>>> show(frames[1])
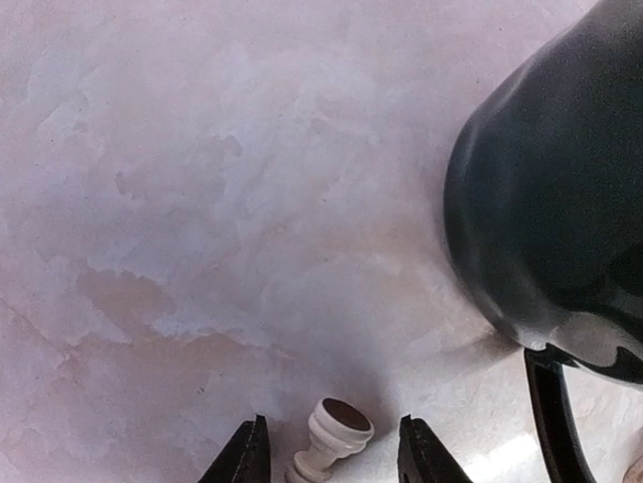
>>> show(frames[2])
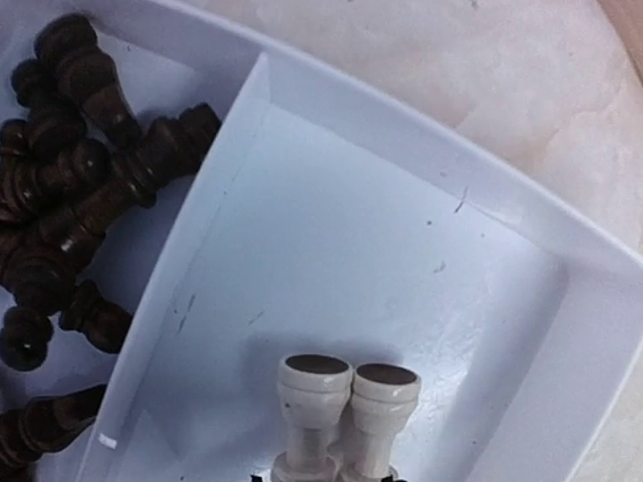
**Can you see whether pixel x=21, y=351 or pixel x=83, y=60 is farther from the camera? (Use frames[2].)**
pixel x=83, y=60

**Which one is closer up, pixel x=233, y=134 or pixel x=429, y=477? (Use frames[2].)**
pixel x=233, y=134

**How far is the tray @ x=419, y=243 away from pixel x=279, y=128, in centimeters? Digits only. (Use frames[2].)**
4.7

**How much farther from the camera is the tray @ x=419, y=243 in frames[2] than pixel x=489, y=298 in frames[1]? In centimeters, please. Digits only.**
3.3

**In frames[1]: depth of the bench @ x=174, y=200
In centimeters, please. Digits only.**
9.7

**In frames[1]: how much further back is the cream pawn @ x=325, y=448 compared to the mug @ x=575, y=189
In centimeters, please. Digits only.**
4.5

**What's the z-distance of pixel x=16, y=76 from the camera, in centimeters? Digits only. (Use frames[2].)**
10.0

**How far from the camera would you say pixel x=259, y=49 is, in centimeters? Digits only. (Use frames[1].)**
10.1

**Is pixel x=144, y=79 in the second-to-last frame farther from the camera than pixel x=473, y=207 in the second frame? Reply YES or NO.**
NO.

